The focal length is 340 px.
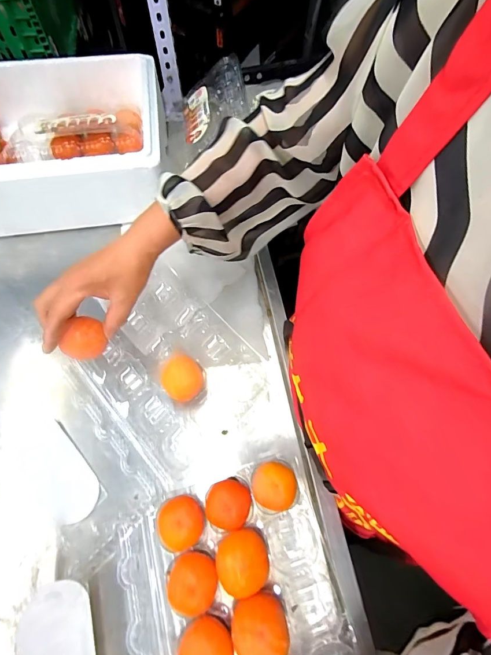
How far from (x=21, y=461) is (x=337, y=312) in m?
0.444

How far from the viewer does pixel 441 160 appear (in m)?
0.179

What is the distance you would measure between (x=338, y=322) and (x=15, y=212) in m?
0.557

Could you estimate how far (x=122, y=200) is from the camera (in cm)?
55.0

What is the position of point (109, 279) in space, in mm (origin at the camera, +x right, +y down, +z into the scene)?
(-146, -54, 360)

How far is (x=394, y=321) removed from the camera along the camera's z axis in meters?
0.209

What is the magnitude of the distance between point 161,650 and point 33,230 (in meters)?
0.611

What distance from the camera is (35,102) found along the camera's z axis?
0.626m

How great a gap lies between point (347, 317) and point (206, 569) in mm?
309

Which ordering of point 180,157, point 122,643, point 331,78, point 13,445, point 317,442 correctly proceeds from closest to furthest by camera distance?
point 331,78
point 317,442
point 122,643
point 13,445
point 180,157

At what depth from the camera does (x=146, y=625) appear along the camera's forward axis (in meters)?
0.371

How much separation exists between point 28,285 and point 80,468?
307 mm

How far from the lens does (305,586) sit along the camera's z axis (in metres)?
0.395

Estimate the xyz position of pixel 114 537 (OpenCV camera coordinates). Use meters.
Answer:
(-0.147, 0.234, 0.403)

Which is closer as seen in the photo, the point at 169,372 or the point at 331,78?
the point at 331,78

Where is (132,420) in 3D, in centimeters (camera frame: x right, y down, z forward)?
(-15.0, 12.0, 46.1)

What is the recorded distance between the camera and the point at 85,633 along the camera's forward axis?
0.356 metres

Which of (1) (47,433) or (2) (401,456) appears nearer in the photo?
(2) (401,456)

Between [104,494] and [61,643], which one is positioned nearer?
[61,643]

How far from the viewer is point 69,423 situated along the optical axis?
464 mm

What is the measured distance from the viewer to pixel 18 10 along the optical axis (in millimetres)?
622

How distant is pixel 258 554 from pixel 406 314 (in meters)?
0.302

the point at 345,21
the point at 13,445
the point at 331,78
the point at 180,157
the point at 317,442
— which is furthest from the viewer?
the point at 180,157
